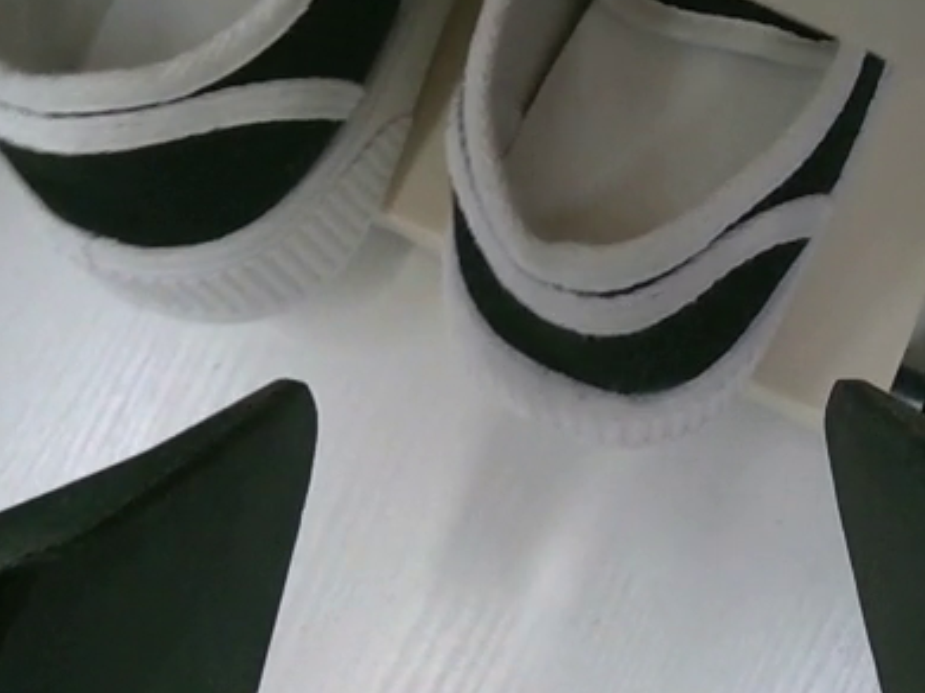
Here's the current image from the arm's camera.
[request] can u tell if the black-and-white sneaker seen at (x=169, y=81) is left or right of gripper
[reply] left
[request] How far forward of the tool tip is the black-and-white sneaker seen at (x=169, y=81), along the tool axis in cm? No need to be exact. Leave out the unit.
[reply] 5
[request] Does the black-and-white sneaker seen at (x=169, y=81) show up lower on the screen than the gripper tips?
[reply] no
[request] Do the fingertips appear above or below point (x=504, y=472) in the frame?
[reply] above
